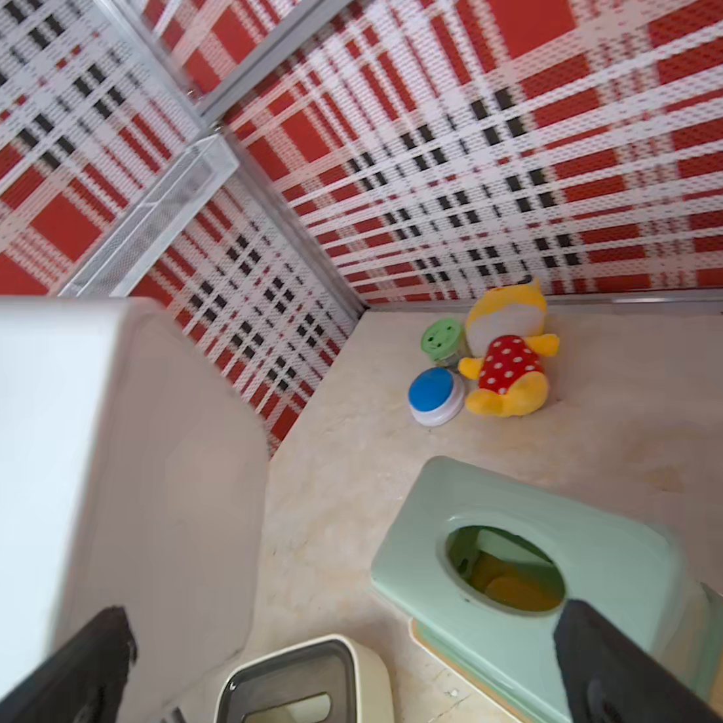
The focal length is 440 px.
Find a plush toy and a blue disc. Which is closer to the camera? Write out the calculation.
Plush toy: pixel (506, 334), depth ≈ 56.9 cm
Blue disc: pixel (431, 386), depth ≈ 64.8 cm
Comparison: 56.9 < 64.8
Closer to the camera: plush toy
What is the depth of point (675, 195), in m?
0.479
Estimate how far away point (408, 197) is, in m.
0.680
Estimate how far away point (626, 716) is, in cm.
7.8
